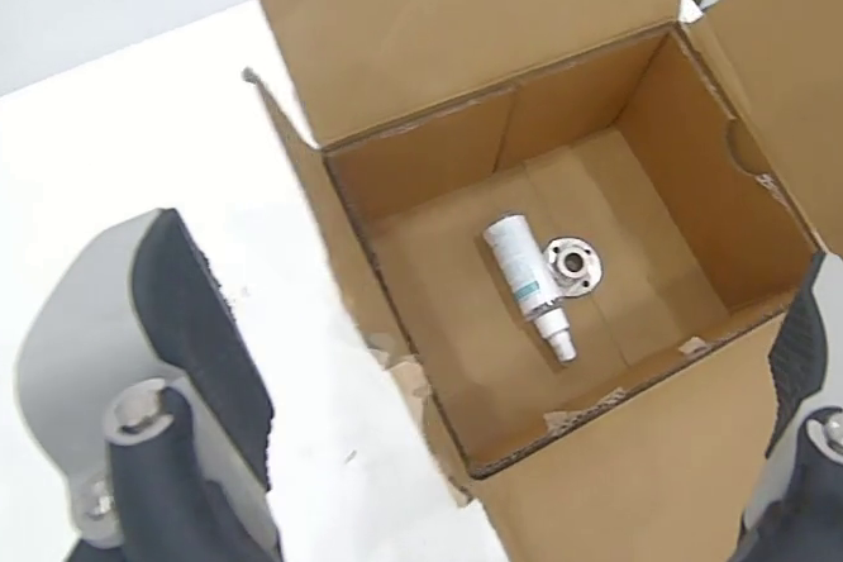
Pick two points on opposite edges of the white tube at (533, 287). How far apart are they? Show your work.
Real size: about 13.5 cm
Endpoints: (501, 219), (568, 360)
Size in pixels = sqrt((568 - 501)^2 + (360 - 219)^2) = 156 px
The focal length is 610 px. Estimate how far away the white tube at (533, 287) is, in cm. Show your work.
Distance = focal length * real size / size in pixels = 610 * 13.5 / 156 = 52.8 cm
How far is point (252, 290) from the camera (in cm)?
52.7
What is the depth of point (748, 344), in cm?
37.8
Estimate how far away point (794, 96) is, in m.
0.439
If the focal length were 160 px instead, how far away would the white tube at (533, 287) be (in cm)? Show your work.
Distance = focal length * real size / size in pixels = 160 * 13.5 / 156 = 13.8 cm
